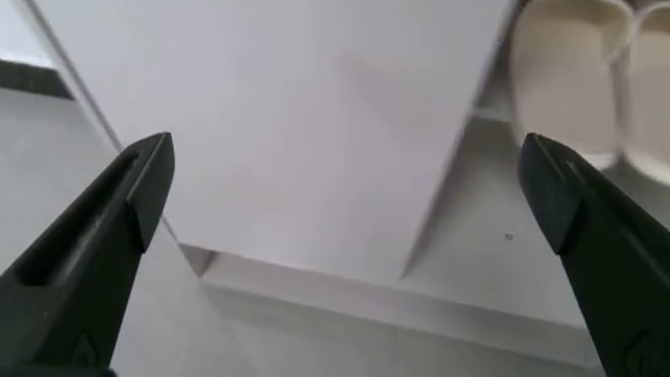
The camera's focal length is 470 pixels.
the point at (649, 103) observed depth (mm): 293
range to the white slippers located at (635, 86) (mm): 299
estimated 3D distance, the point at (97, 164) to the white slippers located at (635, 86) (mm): 631
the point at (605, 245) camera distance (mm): 92
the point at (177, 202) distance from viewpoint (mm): 387
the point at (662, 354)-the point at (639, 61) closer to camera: point at (662, 354)
